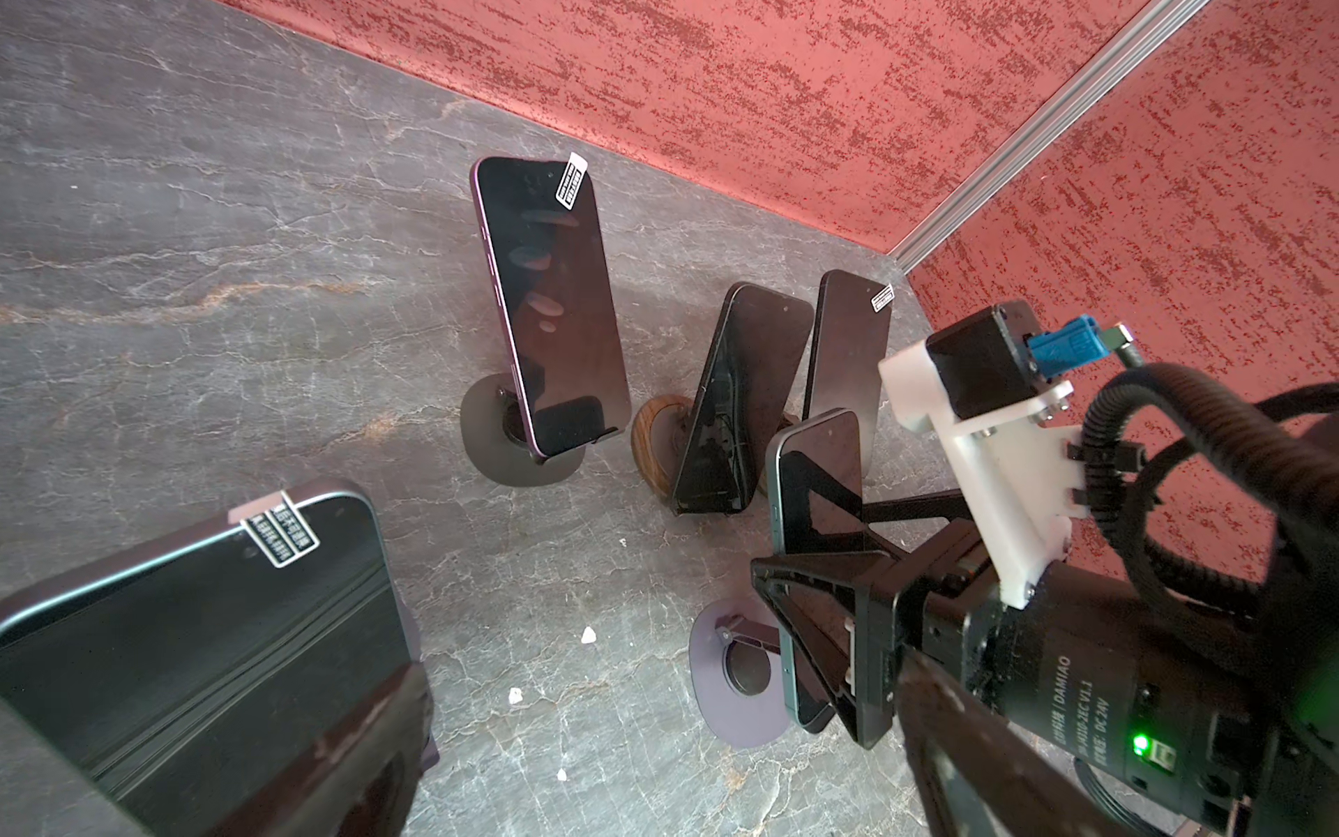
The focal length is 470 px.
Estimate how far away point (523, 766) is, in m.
0.235
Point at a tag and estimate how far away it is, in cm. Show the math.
Location: (574, 172)
Opposite edges: (562, 205), (580, 156)
Size in pixels = √((580 − 562)² + (205 − 156)²) = 52 px
Real size ≈ 2.9 cm
Depth = focal length × real size / size in pixels = 470 × 2.9 / 52 = 26.2 cm
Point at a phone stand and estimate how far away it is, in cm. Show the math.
Location: (499, 455)
Opposite edges: (465, 394), (557, 482)
Size in pixels = √((557 − 465)² + (482 − 394)²) = 127 px
Real size ≈ 8.2 cm
Depth = focal length × real size / size in pixels = 470 × 8.2 / 127 = 30.3 cm
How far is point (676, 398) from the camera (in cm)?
39.7
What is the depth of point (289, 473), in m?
0.247
